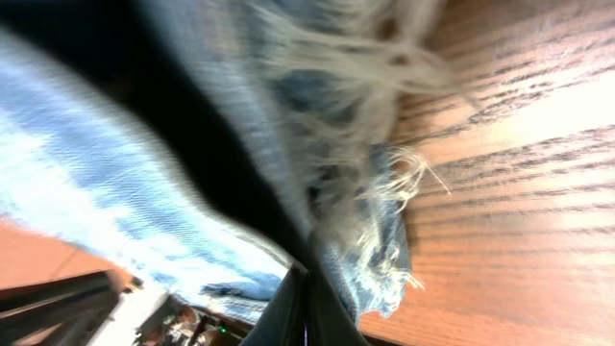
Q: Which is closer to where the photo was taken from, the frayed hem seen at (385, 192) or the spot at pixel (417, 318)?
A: The frayed hem seen at (385, 192).
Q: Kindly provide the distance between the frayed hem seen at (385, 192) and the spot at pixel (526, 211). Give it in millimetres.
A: 39 mm.
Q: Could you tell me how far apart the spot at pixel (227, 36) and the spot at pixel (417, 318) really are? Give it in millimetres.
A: 188 mm.
